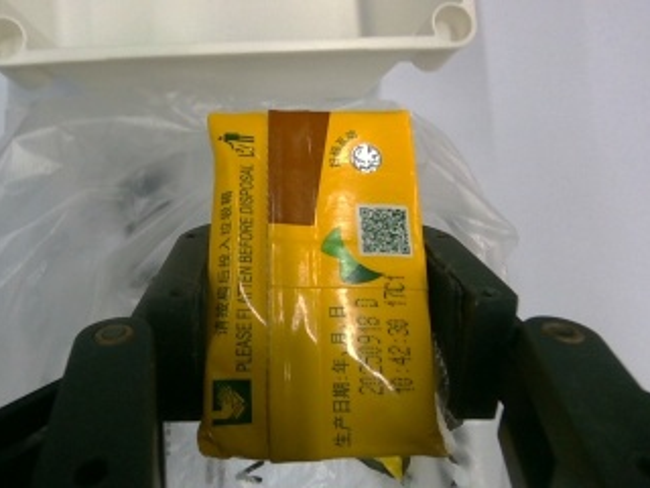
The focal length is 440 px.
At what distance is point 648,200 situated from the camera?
0.930 ft

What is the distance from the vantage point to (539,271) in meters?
0.267

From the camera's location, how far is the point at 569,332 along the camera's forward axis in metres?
0.072

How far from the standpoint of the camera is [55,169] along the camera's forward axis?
16.4cm

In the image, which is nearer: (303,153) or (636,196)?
(303,153)

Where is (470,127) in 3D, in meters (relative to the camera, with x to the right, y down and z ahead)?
(0.084, -0.069, 0.267)

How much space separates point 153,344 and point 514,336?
0.058 m

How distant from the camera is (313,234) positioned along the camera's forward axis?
3.28 inches

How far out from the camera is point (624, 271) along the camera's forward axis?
10.91 inches

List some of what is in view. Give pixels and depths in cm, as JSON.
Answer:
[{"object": "bag", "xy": [61, 245], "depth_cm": 17.2}, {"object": "carton", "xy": [319, 283], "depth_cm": 8.1}]

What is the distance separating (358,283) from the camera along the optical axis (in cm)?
8.3

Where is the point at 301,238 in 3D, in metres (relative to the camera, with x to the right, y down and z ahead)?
(-0.005, -0.001, 0.083)

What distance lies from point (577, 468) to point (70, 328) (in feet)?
0.752

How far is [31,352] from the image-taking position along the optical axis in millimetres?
211

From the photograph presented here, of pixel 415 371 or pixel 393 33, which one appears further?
pixel 393 33

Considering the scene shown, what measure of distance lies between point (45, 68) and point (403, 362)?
6.43 inches

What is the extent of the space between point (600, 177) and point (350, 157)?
9.80 inches
